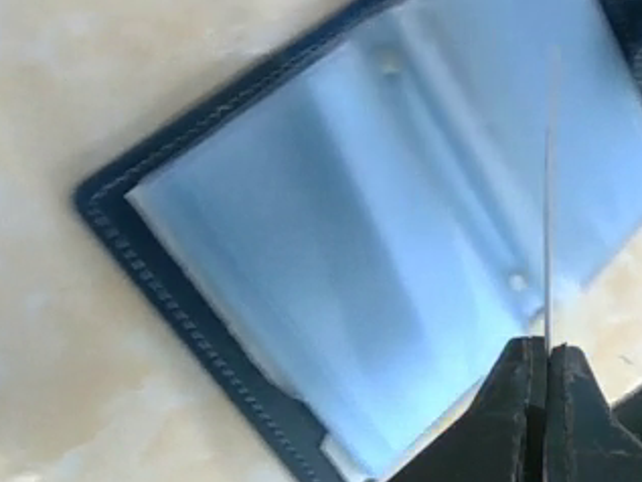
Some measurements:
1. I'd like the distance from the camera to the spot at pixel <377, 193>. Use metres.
0.221 m or so.
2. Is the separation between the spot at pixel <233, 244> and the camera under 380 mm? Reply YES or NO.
YES.
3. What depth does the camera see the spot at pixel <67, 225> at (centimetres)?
The camera is 20.2 cm from the spot at pixel <67, 225>.
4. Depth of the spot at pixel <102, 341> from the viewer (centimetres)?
It's roughly 20.8 cm from the lens.
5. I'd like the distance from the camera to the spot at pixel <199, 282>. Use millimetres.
Estimated at 205 mm.
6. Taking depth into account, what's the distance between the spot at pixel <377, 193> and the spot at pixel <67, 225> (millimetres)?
That's roughly 69 mm.
